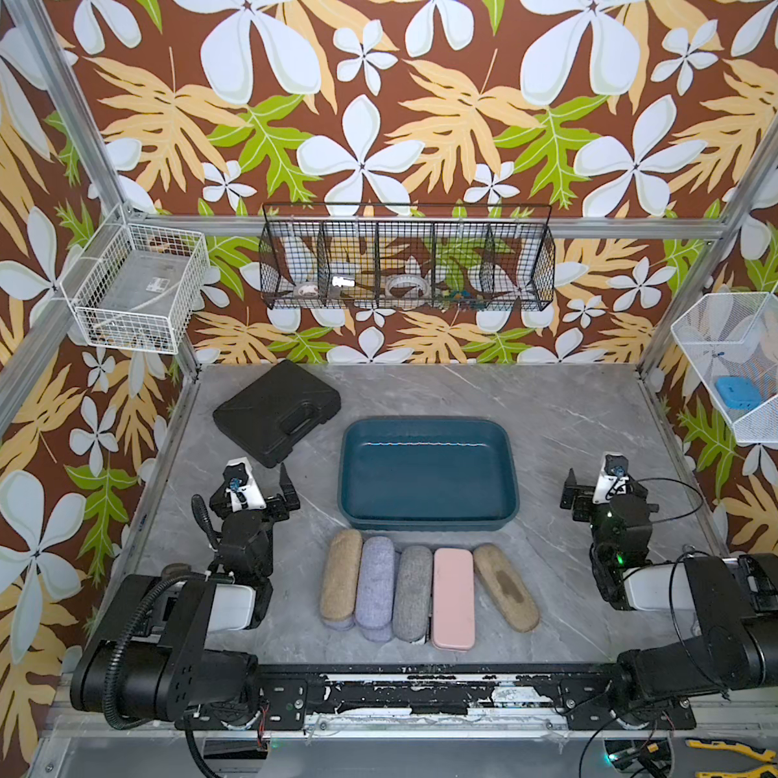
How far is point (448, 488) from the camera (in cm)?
99.3
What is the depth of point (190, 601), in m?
0.479
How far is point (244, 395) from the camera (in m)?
1.101
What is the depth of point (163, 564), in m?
0.905
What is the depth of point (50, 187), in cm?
74.8
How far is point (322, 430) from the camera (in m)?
1.109
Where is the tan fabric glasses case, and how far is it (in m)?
(343, 562), 0.838 m
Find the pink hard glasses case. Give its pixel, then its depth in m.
(454, 567), 0.835 m
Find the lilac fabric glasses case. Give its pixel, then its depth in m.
(374, 598), 0.798 m
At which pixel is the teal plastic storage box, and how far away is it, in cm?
(444, 471), 103.3 cm
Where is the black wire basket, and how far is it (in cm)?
(323, 255), 97.8 cm
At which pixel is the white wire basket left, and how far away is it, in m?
(134, 286), 0.866 m
